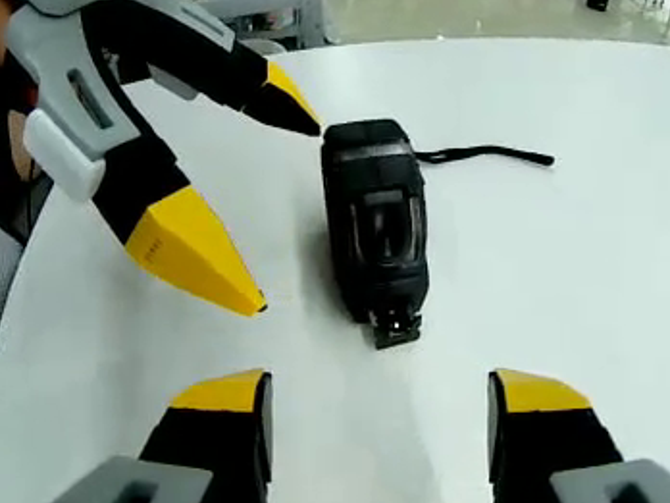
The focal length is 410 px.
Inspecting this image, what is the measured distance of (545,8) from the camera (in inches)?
106.33

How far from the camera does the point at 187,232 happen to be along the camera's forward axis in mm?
117

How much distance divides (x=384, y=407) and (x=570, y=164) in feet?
0.789

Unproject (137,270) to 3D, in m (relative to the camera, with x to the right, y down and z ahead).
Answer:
(-0.130, 0.017, 0.247)

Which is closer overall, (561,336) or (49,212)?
(561,336)

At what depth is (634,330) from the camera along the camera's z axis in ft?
0.620

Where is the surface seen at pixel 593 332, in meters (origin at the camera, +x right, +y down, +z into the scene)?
(0.142, 0.052, 0.193)

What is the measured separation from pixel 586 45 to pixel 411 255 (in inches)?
20.24

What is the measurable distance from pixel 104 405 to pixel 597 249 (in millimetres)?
313

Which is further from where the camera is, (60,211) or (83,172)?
(60,211)

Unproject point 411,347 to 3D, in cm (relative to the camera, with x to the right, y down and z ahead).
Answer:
(3.8, 5.0, 20.4)

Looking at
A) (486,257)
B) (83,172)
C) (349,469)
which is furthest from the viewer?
(486,257)

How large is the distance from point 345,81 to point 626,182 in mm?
285

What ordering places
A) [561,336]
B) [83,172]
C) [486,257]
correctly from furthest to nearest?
[486,257]
[561,336]
[83,172]

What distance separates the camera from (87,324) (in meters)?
0.220

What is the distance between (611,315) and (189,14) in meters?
0.281

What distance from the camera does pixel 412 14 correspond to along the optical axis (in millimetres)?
2544

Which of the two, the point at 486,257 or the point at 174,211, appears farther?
the point at 486,257

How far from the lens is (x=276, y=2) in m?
0.788

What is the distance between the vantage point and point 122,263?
25.1 cm

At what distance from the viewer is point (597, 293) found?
0.209 metres

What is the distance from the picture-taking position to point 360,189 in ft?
0.563

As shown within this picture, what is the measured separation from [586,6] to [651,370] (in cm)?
420.2
